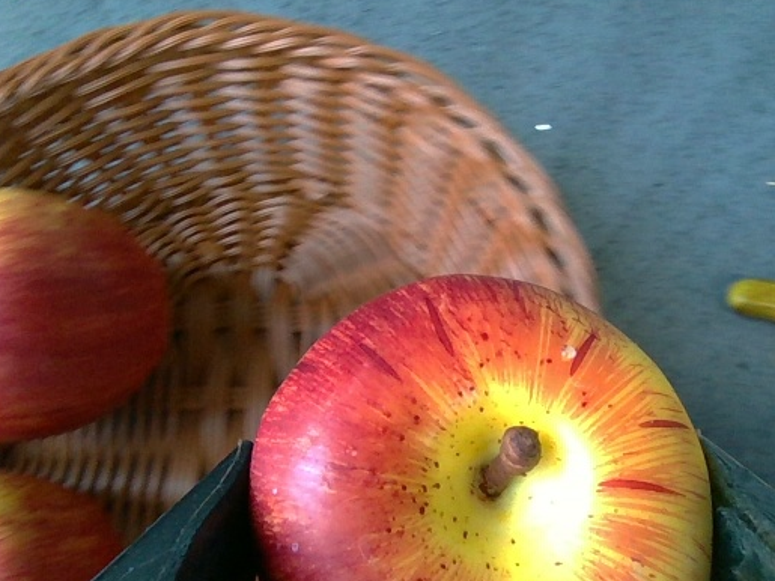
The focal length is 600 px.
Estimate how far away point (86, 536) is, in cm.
16.1
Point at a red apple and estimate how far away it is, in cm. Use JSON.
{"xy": [426, 566], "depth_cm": 7.3}
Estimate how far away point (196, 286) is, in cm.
23.1
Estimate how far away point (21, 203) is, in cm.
16.3
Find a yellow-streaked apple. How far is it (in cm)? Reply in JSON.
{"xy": [21, 541], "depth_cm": 14.2}
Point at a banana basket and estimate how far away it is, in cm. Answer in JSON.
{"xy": [300, 167], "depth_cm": 24.4}
